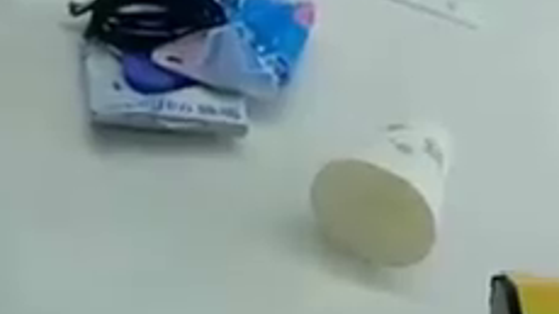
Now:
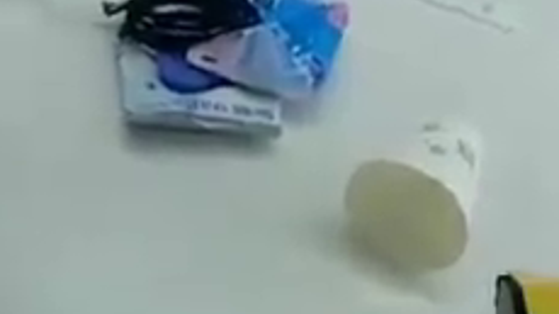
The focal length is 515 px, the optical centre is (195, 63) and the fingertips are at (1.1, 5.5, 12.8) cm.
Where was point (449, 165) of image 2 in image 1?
[416, 163]
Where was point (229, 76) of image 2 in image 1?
[194, 76]
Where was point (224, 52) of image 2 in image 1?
[190, 52]
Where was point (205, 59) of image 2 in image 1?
[170, 59]
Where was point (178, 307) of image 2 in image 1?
[146, 308]
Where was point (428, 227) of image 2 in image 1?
[396, 226]
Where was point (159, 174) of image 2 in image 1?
[125, 174]
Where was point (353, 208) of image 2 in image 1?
[319, 206]
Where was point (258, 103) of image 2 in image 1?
[223, 102]
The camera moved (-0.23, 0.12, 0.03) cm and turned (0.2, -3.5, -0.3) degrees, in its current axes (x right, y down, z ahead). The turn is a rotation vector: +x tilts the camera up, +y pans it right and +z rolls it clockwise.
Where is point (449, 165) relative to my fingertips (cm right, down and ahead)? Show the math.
Match in image 1: (416, 163)
Lens distortion: too large to triangulate
Depth by eye ≈ 24.6 cm
Right of the camera ≈ 13.5 cm
Down from the camera ≈ 5.4 cm
From the fingertips = (right, down, depth) - fingertips = (13.5, 5.4, 24.6) - (1.1, 5.5, 12.8) = (12.4, -0.1, 11.8) cm
Between the fingers? no
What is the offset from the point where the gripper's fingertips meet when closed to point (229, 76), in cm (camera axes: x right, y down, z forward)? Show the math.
Match in image 1: (194, 76)
Lens distortion: small
With the camera's turn undone = (194, 76) rotated by (-0.2, 3.5, 0.3) degrees = (225, 78)
Shift in x = 225 - 229 = -4 px, too small to triangulate
Depth by eye ≈ 37.6 cm
Right of the camera = (x - centre x) · depth / focal length = (229 - 195) · 37.6 / 515 = 2.5 cm
Down from the camera = (y - centre y) · depth / focal length = (76 - 63) · 37.6 / 515 = 0.9 cm
From the fingertips = (right, down, depth) - fingertips = (2.5, 0.9, 37.6) - (1.1, 5.5, 12.8) = (1.4, -4.6, 24.8) cm
Between the fingers? no
